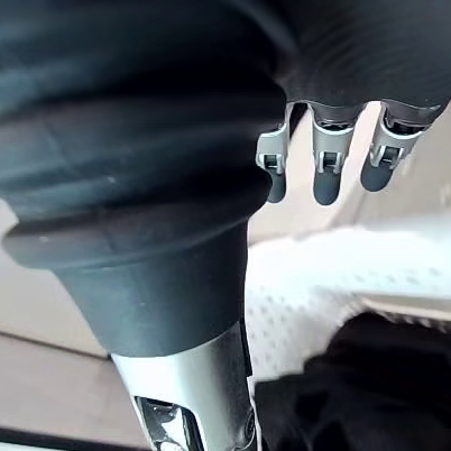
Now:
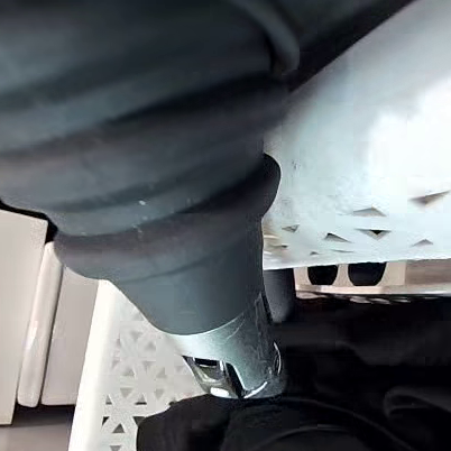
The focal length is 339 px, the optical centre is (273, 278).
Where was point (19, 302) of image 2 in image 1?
hidden
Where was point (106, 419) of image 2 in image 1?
hidden
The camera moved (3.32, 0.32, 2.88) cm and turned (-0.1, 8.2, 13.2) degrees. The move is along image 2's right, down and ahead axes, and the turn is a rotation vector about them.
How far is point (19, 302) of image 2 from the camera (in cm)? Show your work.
Match in image 1: hidden, so can't triangulate
Depth by eye ≈ 31.8 cm
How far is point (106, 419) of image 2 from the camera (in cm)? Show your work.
Match in image 1: hidden, so can't triangulate
Depth by eye ≈ 15.7 cm
